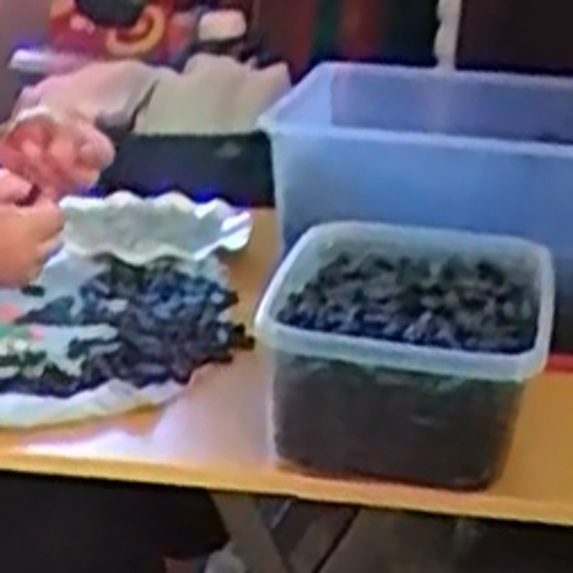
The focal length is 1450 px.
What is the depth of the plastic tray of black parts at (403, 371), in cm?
92.4
